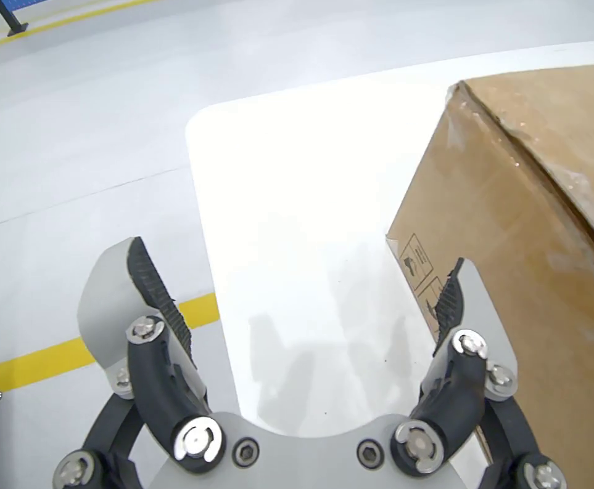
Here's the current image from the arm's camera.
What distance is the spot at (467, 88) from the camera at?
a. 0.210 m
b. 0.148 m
b
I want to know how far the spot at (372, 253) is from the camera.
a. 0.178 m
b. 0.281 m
b
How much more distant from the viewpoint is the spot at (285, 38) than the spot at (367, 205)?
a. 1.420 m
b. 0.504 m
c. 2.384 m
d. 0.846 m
a
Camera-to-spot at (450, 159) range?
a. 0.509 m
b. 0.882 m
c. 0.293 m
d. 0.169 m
d
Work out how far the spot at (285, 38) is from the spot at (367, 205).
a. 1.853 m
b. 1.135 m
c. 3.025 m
a
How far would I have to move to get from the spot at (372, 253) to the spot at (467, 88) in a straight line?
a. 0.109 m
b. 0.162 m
b
